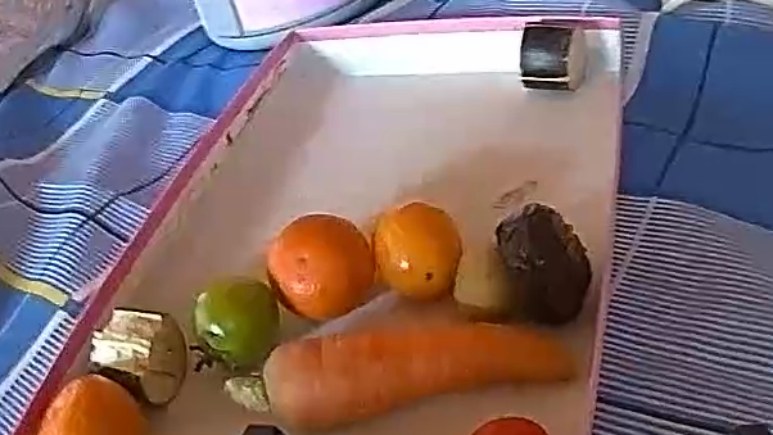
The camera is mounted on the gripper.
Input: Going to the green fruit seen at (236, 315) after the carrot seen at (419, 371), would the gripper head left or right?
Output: left
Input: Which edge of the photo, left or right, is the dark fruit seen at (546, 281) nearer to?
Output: right
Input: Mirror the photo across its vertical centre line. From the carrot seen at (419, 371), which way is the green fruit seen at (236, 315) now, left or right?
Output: right
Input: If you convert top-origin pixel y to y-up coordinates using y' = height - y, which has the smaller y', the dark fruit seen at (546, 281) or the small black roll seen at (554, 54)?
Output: the dark fruit
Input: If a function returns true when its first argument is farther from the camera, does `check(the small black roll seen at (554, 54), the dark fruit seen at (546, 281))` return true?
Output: yes
